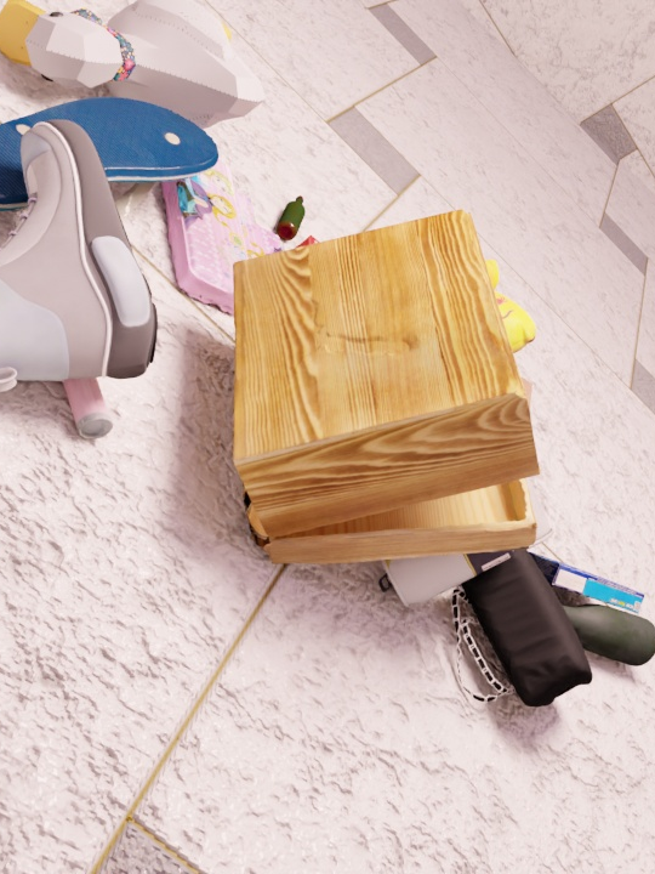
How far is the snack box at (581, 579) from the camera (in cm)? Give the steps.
Edges: (531, 554), (643, 598)
Physical size ≈ 13.2 cm
Size in pixels = √((643 − 531)² + (598 − 554)²) = 120 px
Focal length ≈ 1110 px
Distance from the camera = focal length × physical size / size in pixels = 1110 × 13.2 / 120 = 122.1 cm
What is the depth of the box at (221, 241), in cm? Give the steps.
Edges: (221, 162), (230, 313)
Physical size ≈ 16.1 cm
Size in pixels = √((230 − 221)² + (313 − 162)²) = 151 px
Distance from the camera = focal length × physical size / size in pixels = 1110 × 16.1 / 151 = 118.4 cm
